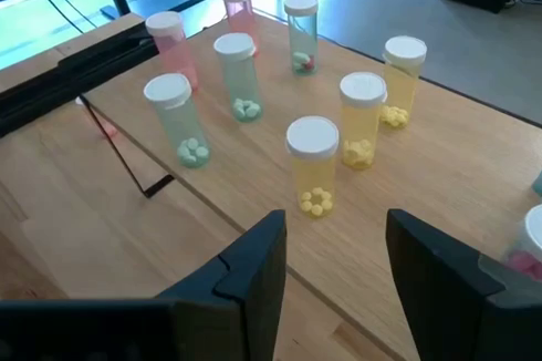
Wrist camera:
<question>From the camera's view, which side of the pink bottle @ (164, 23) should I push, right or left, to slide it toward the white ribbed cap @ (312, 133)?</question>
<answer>left</answer>
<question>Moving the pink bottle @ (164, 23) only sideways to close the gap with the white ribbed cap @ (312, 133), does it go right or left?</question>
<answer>right</answer>
